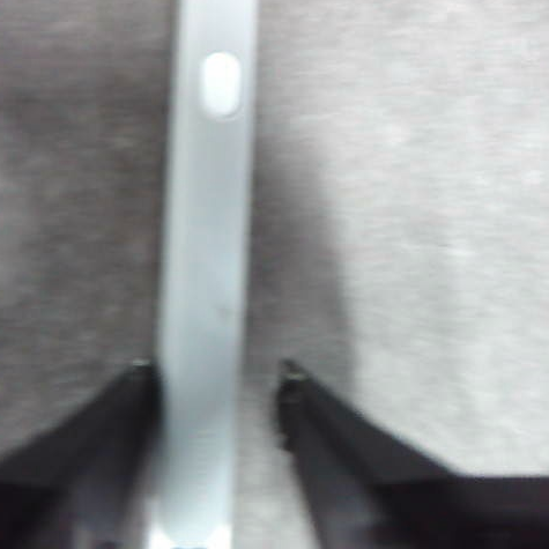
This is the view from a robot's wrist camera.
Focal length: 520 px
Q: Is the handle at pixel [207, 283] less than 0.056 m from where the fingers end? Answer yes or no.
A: yes
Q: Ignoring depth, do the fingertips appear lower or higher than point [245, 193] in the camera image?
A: lower
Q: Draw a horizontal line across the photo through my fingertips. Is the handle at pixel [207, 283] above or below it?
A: above
